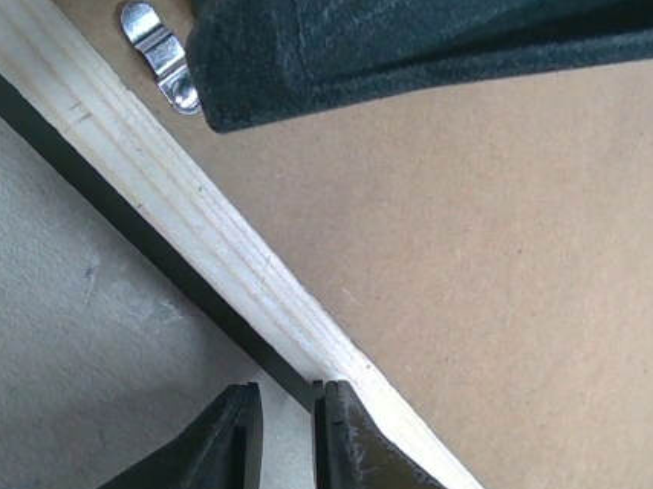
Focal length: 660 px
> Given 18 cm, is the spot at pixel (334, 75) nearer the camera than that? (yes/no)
Yes.
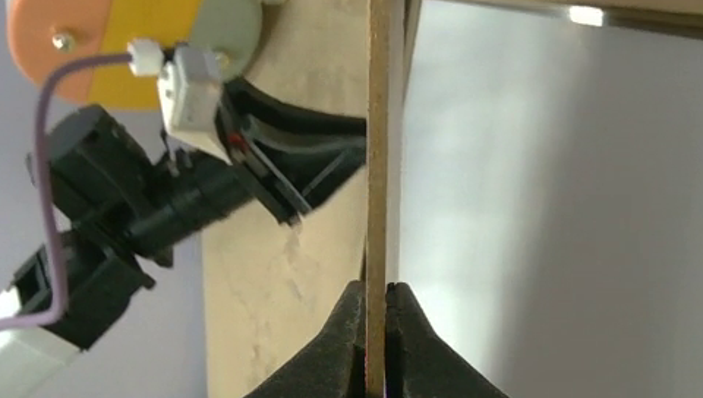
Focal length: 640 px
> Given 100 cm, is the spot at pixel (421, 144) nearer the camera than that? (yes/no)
Yes.
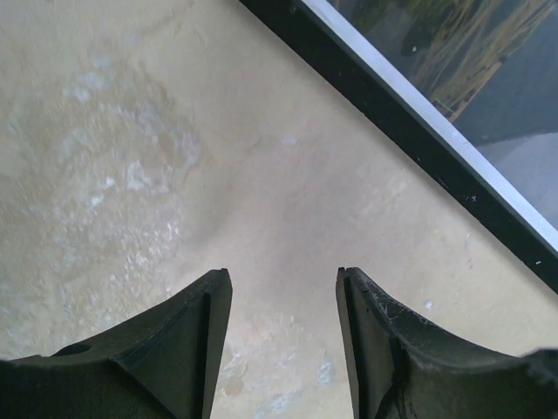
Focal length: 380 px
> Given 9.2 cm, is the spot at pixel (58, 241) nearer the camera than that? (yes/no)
No.
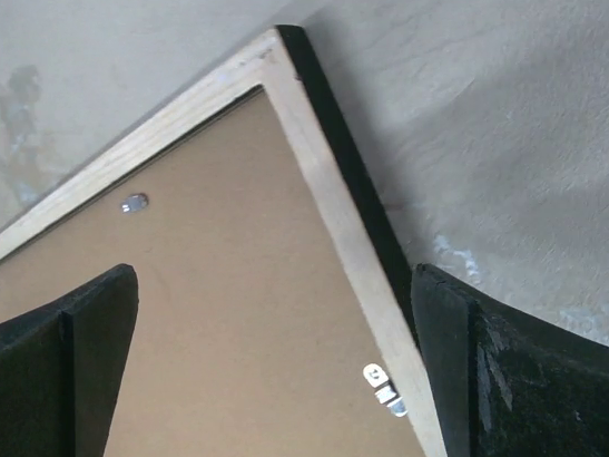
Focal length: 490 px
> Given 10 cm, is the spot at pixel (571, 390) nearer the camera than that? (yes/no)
Yes.
